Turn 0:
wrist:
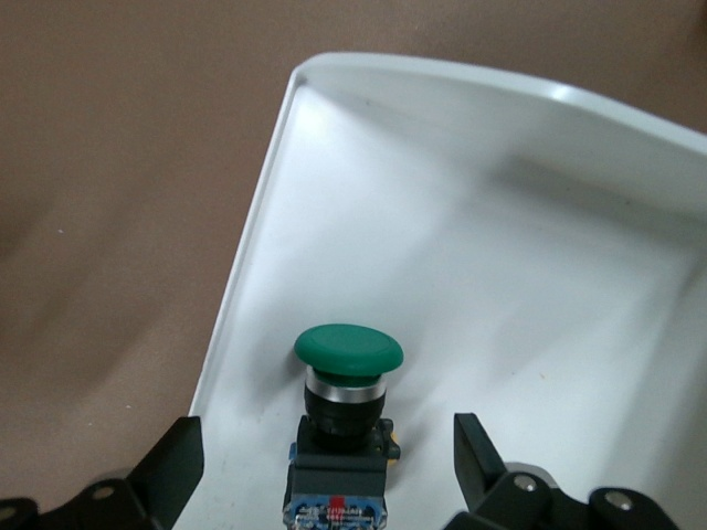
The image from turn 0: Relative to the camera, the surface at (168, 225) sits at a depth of 24.3 cm.
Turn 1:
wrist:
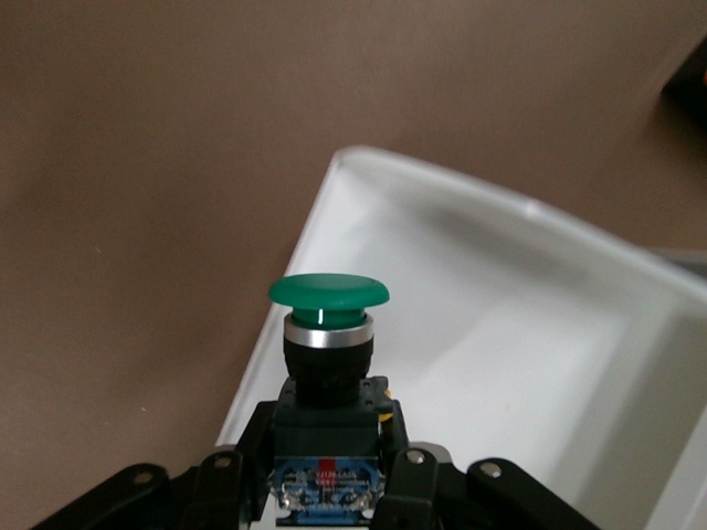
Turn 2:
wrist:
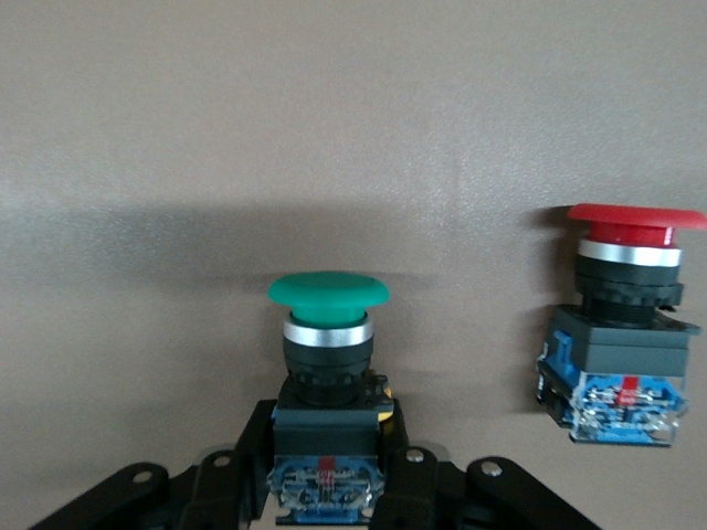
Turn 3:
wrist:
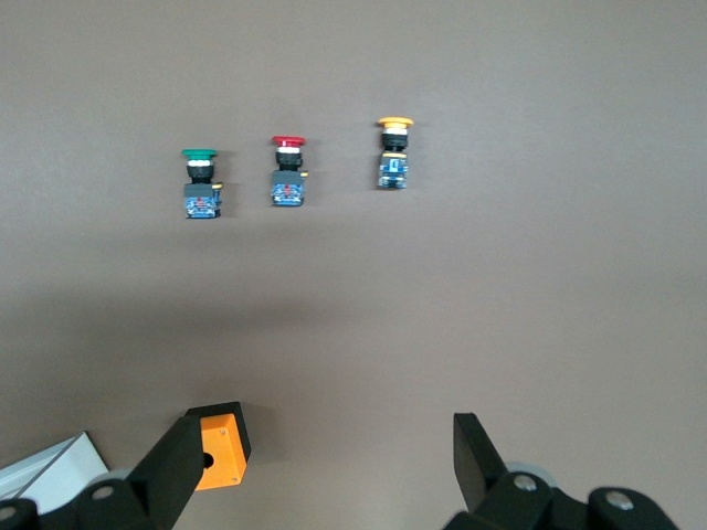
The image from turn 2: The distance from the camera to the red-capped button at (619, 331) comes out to 13.3 cm.
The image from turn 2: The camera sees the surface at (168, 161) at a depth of 15.2 cm.
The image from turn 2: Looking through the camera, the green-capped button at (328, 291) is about 12.7 cm away.
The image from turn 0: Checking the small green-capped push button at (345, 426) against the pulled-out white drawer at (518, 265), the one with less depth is the small green-capped push button.
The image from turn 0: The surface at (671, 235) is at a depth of 21.7 cm.
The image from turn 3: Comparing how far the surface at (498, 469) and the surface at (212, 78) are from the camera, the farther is the surface at (212, 78).
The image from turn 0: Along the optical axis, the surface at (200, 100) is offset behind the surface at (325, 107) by 3.4 cm.
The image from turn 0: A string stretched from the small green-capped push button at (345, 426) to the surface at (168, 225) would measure 15.0 cm.
